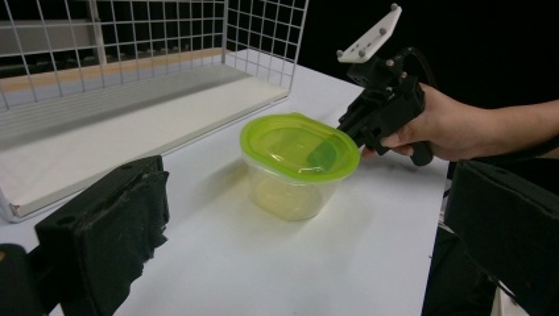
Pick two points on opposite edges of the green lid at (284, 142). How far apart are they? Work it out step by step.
Physical span: about 10.1 cm
Edges: (246, 126), (352, 171)
Span in the image = sqrt((352 - 246)^2 + (171 - 126)^2) = 115 px
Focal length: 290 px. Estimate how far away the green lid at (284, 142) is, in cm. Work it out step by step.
Depth = focal length * physical span / span in the image = 290 * 10.1 / 115 = 25.5 cm
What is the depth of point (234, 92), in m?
0.442
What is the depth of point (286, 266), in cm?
21.8
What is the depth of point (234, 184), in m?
0.286
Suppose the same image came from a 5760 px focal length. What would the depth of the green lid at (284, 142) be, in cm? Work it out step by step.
Depth = focal length * physical span / span in the image = 5760 * 10.1 / 115 = 505.9 cm
